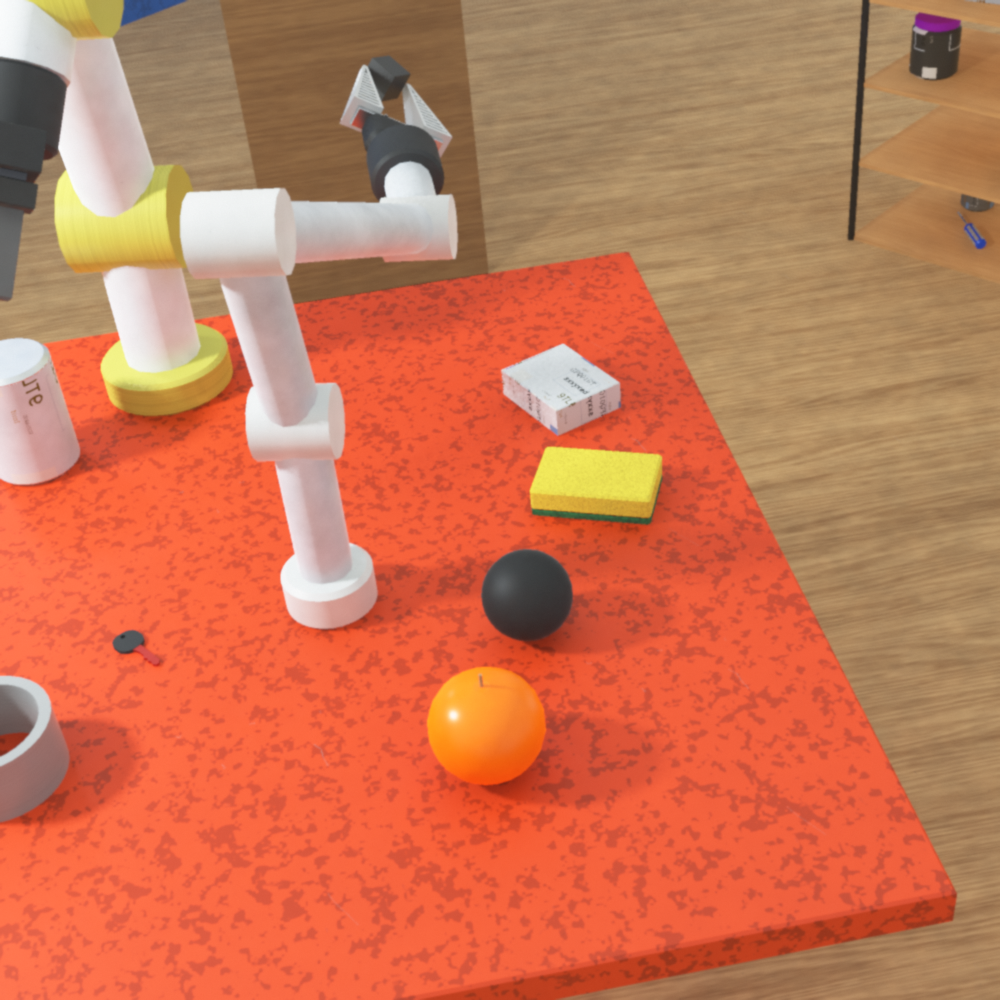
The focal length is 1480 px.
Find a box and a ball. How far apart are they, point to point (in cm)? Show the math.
Box: pixel (561, 389), depth ≈ 129.8 cm
Ball: pixel (527, 595), depth ≈ 104.3 cm
Gap in the image plane ≈ 16.7 cm
Depth gap = 129.8 − 104.3 = 25.5 cm
Straight-line distance = √(gap in the image plane² + depth gap²) = √(16.7² + 25.5²) = 30.5 cm
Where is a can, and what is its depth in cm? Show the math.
Pixel: (33, 416)
Opposite edges: (39, 483), (40, 343)
Size in pixels = √((40 − 39)² + (483 − 343)²) = 140 px
Physical size ≈ 12.2 cm
Distance from the camera = focal length × physical size ÷ size in pixels = 1480 × 12.2 ÷ 140 = 129.0 cm
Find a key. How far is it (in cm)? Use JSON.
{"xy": [132, 645], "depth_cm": 111.5}
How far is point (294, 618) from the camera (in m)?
1.121
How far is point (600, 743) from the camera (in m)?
1.000
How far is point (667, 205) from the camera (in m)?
2.959
